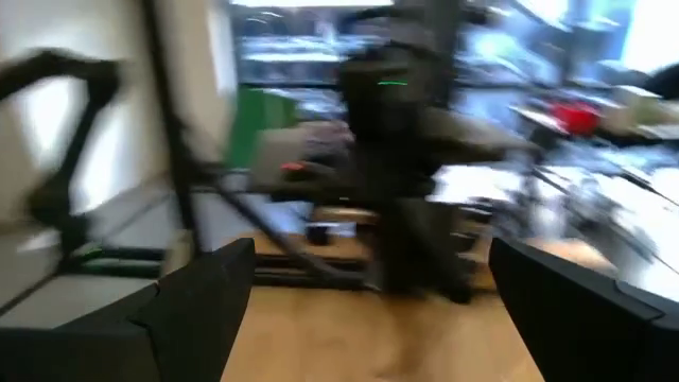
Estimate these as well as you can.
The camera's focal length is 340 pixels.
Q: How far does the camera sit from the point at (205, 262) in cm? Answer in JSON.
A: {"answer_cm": 8.5}
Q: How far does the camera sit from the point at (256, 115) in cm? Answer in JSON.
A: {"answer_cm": 348.7}
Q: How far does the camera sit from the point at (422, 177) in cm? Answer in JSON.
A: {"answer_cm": 29.8}
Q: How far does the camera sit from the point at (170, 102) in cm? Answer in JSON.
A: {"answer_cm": 49.9}
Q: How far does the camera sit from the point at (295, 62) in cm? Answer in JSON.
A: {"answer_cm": 341.0}
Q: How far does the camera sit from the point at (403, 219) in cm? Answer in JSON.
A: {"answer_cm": 26.3}
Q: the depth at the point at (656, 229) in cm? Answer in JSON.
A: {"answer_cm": 257.3}
